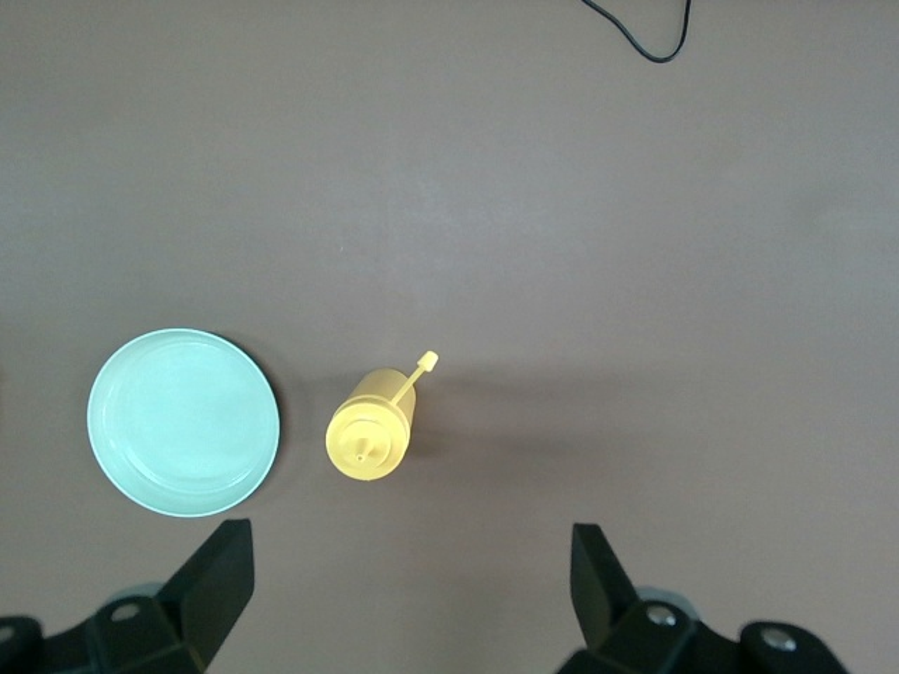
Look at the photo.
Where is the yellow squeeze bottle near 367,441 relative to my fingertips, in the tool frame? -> 5.1 centimeters left, then 4.6 centimeters down, then 24.3 centimeters forward
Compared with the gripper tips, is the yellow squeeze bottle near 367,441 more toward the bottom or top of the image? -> top
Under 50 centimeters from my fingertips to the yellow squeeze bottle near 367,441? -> yes
